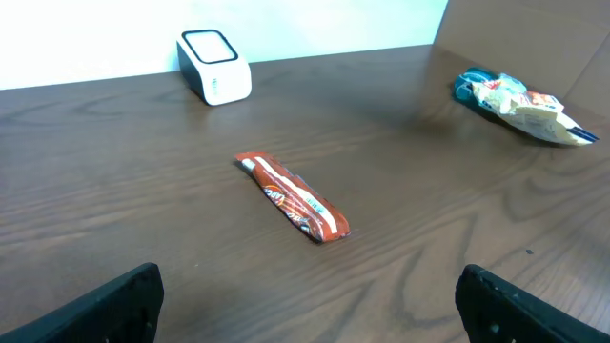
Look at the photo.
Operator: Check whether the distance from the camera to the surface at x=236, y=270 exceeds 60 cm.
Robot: No
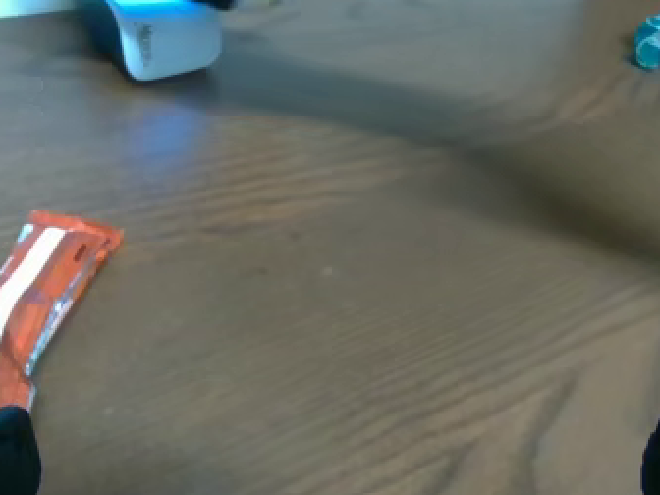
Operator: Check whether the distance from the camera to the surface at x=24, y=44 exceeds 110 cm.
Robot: No
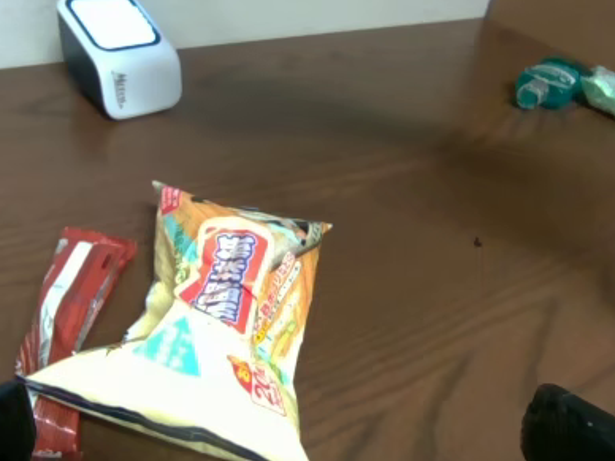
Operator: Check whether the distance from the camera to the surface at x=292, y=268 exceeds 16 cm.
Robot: Yes
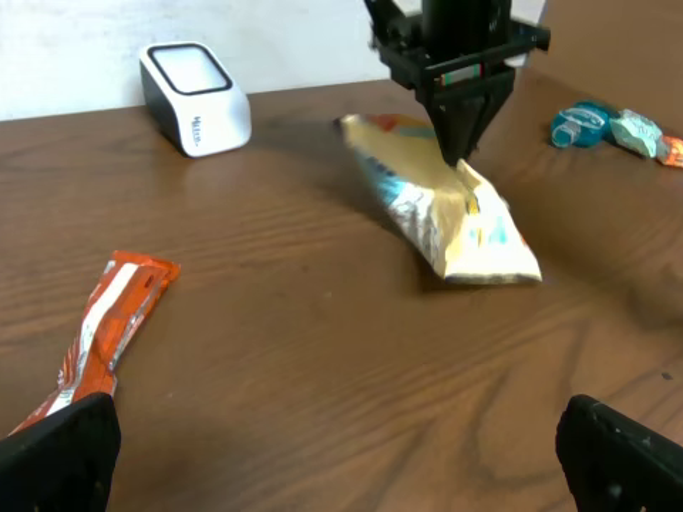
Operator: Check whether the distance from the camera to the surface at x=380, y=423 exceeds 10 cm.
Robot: Yes
